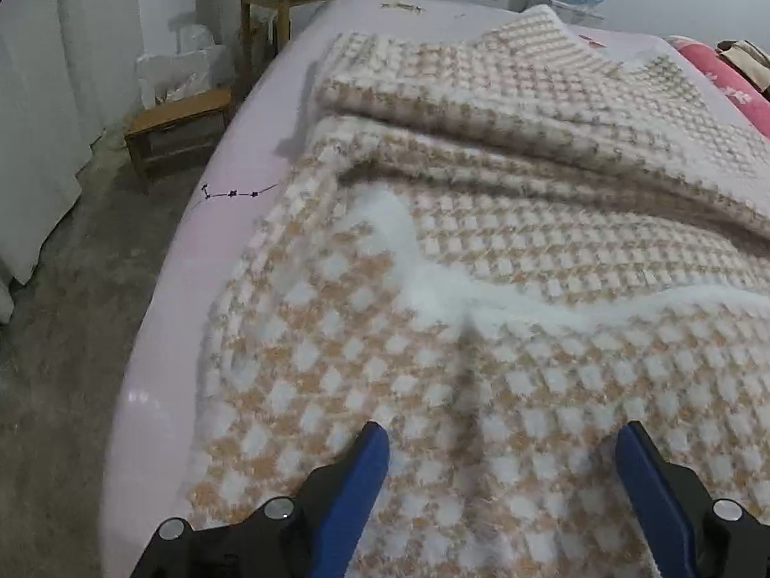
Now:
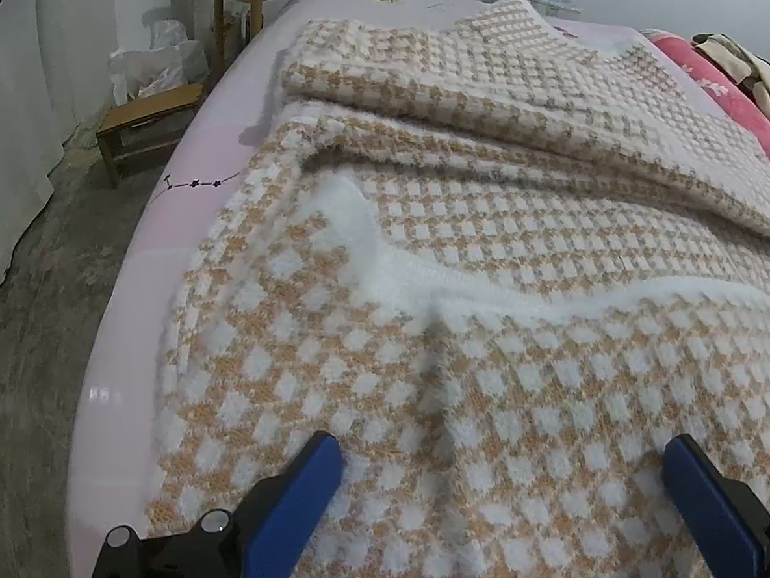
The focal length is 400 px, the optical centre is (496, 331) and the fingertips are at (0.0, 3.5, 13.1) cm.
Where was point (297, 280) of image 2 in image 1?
[344, 281]
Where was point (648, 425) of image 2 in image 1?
[664, 427]
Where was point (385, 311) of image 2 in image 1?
[422, 319]
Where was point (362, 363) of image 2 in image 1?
[402, 365]
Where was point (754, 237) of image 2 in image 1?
out of view
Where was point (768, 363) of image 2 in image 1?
out of view
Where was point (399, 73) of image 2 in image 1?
[431, 90]
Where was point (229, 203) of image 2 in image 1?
[268, 216]
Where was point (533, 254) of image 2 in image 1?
[559, 267]
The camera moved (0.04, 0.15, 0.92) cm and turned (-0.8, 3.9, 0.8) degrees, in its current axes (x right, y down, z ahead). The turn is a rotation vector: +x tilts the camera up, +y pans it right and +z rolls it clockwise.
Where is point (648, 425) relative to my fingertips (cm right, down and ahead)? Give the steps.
Match in image 1: (664, 427)
Lens distortion: too large to triangulate
Estimated depth ≈ 11.1 cm
Right of the camera ≈ 4.6 cm
Down from the camera ≈ 2.8 cm
Offset = (right, down, depth) - fingertips = (4.6, 2.8, 11.1) - (0.0, 3.5, 13.1) = (4.6, -0.7, -2.0) cm
If I closed now, would that point be between the fingertips? maybe
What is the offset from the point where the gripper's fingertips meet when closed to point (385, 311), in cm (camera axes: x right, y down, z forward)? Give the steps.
Match in image 1: (422, 319)
Lens distortion: small
With the camera's turn undone = (422, 319) rotated by (0.8, -3.9, -0.8) degrees = (393, 314)
Parallax in x = 393 - 385 = 8 px, too small to triangulate
Estimated depth ≈ 12.8 cm
Right of the camera ≈ -3.7 cm
Down from the camera ≈ -0.6 cm
Offset = (right, down, depth) - fingertips = (-3.7, -0.6, 12.8) - (0.0, 3.5, 13.1) = (-3.7, -4.1, -0.3) cm
If I closed now, would that point be between the fingertips? no
